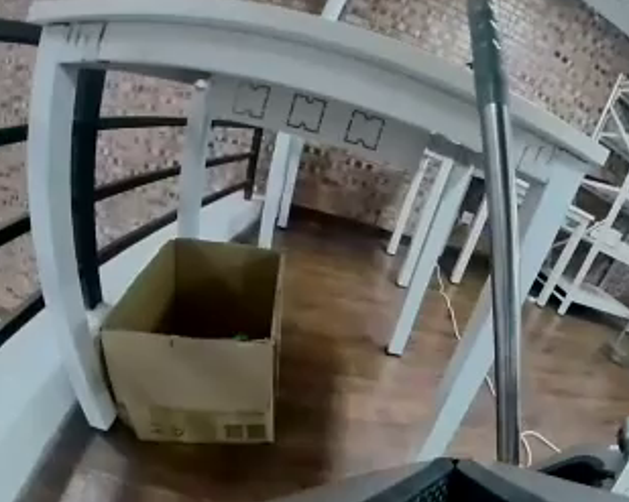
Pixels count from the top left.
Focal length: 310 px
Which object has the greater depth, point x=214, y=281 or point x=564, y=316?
Point x=564, y=316.
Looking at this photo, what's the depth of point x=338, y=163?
Around 2.152 meters.
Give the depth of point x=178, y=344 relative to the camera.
Around 0.514 meters.
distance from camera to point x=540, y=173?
Around 0.321 meters.
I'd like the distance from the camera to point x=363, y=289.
Around 1.442 meters.
